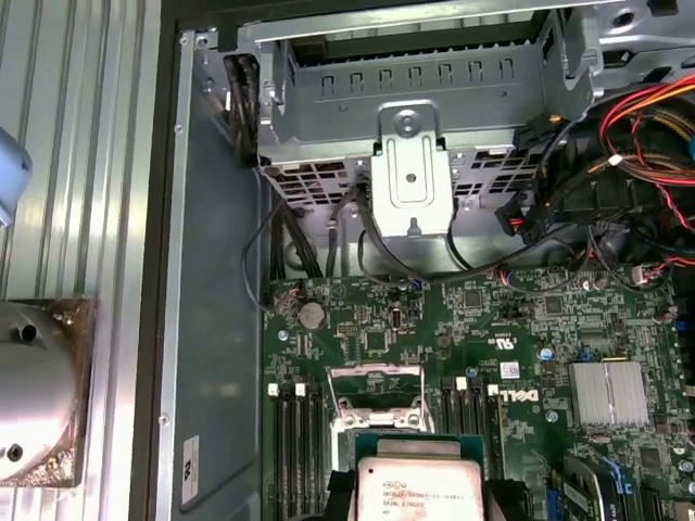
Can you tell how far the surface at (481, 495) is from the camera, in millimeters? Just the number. 111
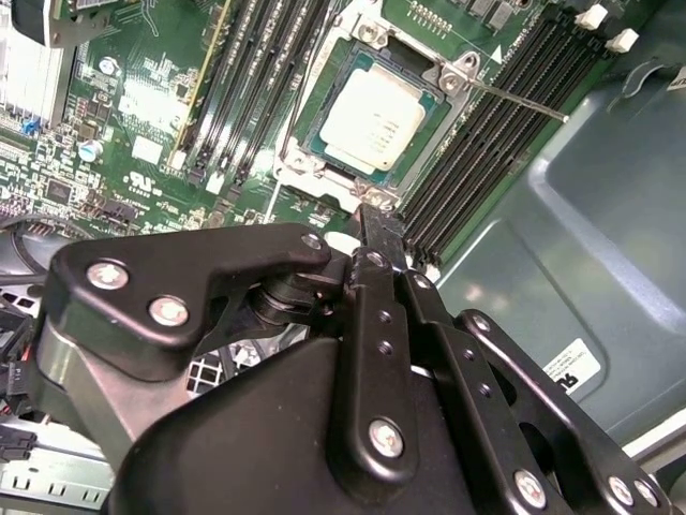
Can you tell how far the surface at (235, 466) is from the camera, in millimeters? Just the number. 56
